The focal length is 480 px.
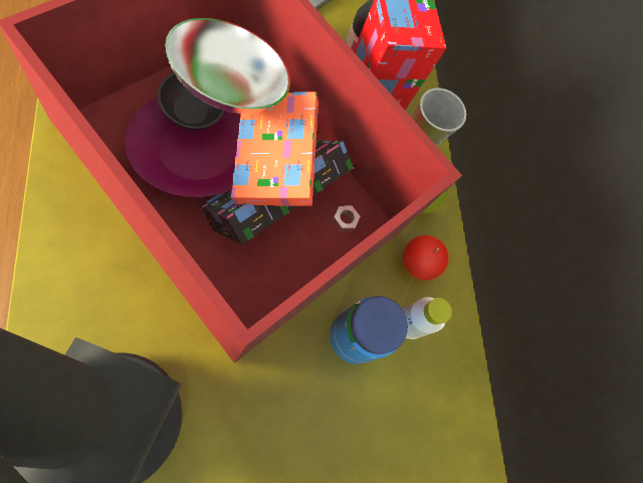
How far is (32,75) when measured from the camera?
502mm

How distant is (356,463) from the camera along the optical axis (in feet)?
1.89

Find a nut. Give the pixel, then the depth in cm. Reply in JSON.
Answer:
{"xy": [342, 224], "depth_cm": 65.1}

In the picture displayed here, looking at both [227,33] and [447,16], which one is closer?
[227,33]

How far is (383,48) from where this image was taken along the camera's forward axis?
562mm

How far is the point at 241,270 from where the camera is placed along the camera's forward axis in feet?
2.02

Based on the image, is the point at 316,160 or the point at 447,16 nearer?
the point at 316,160

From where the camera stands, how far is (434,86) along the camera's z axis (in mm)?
792

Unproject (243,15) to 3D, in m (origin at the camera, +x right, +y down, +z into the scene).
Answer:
(-0.110, -0.318, 0.680)

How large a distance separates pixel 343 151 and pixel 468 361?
0.33 meters

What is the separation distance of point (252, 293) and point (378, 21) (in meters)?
0.36

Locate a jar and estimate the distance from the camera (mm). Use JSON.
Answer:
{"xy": [369, 330], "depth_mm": 524}

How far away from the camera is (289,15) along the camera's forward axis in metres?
0.60

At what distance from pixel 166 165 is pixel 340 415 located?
384mm

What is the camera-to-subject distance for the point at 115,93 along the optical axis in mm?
657

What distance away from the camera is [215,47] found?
57.6 centimetres

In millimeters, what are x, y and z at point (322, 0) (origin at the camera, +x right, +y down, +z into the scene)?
(1, -390, 782)

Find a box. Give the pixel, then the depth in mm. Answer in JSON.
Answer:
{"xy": [401, 44], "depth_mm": 552}

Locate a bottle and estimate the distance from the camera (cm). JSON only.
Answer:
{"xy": [426, 316], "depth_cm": 57.0}

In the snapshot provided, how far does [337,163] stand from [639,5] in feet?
1.81

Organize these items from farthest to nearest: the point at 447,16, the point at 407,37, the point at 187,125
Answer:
the point at 447,16 → the point at 187,125 → the point at 407,37
